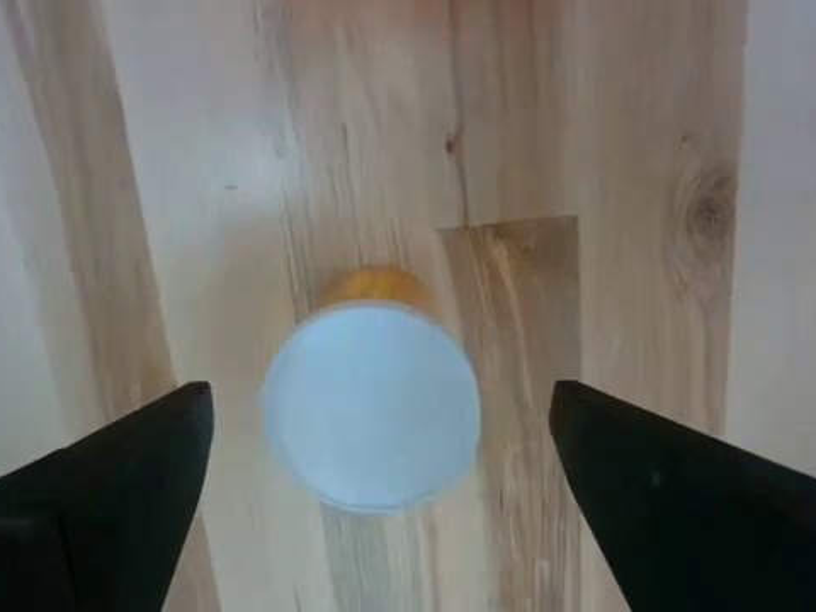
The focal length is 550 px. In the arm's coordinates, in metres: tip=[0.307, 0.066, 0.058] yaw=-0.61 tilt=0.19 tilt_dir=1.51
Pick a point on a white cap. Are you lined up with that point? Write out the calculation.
White cap: pixel (369, 391)
Going straight down, the gripper lands at: (387, 406)
Gap right in the image ≈ -0.004 m
Gap up in the image ≈ 0.002 m
Image right, in the arm's axes = (cos(yaw), sin(yaw)) = (cos(-0.61), sin(-0.61)) = (0.820, -0.573)
Image up, in the arm's axes = (-sin(yaw), cos(yaw)) = (0.573, 0.820)
Move = gap right × image right + gap up × image up = -0.004 × (0.820, -0.573) + 0.002 × (0.573, 0.820) = (-0.002, 0.004) m
Goal = tip + move = (0.307, 0.066) + (-0.002, 0.004) = (0.305, 0.070) m
Distance to move = √((-0.002)² + 0.004²) = 0.004 m
Lined up (within 0.02 m)? 0.004 < 0.02, so yes
